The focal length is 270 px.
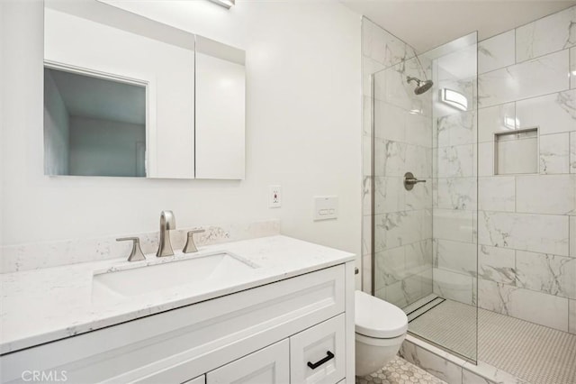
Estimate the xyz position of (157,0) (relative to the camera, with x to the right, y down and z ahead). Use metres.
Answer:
(-0.54, -0.79, 1.12)

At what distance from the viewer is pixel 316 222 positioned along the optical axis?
65.4 inches

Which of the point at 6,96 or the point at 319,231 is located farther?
the point at 319,231

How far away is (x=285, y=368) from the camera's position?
0.83 meters

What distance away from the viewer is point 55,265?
0.92 metres

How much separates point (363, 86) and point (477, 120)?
1068 mm

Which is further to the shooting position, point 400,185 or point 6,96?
point 400,185

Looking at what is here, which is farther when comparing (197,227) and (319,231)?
(319,231)

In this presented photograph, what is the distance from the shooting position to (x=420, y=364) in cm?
161

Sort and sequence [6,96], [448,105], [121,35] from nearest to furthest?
[6,96], [121,35], [448,105]

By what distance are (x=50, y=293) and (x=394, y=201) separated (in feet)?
6.44

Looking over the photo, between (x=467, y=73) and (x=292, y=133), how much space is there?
1.33 meters

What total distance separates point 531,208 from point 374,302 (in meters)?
1.51

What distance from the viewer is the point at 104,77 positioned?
101cm

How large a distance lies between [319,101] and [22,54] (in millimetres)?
1326

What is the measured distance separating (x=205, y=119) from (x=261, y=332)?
2.98ft

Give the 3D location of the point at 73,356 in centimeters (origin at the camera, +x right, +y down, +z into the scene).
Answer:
(-42, 32, 53)

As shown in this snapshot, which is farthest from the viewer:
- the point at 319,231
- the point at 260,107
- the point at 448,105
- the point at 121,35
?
the point at 448,105

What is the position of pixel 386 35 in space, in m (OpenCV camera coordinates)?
(0.77, -1.21, 2.09)

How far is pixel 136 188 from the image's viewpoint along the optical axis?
42.3 inches

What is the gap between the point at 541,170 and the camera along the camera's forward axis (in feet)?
6.54

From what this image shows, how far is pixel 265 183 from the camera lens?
1.43 m

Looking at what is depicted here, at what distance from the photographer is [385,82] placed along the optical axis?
199cm
